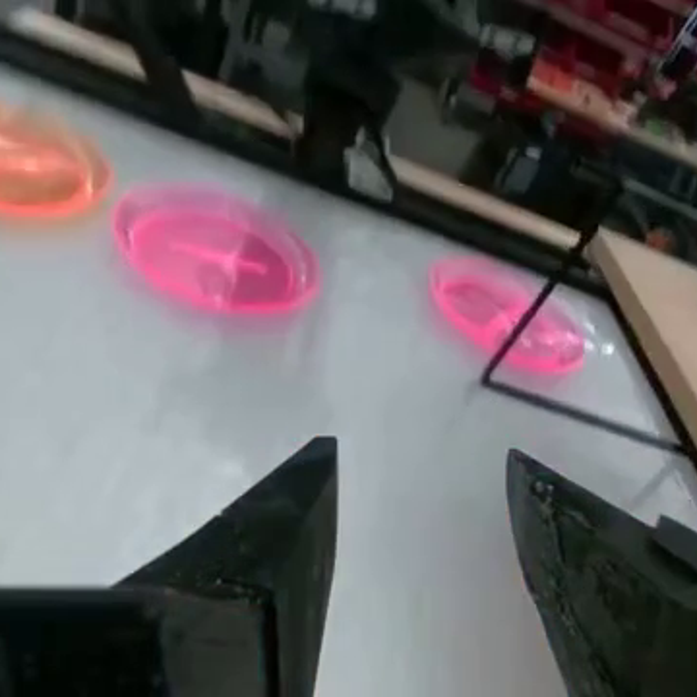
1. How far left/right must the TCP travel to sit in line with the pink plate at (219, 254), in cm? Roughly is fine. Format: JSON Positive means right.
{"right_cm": -11}
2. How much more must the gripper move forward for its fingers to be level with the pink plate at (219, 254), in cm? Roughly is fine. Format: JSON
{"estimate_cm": 37}
